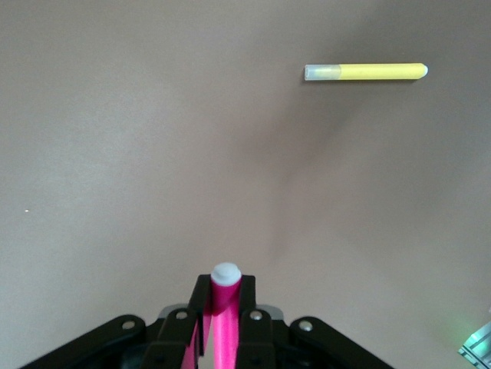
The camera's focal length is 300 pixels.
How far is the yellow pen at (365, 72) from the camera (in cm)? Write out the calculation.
Physical size ≈ 13.5 cm
Edges: (304, 73), (427, 71)
Size in the image = √((427 - 304)² + (73 - 71)²) = 123 px
Distance = focal length × physical size / size in the image = 300 × 13.5 / 123 = 32.9 cm
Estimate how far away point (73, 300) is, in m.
0.378
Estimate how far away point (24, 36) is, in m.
0.278
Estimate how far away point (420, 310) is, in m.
0.445
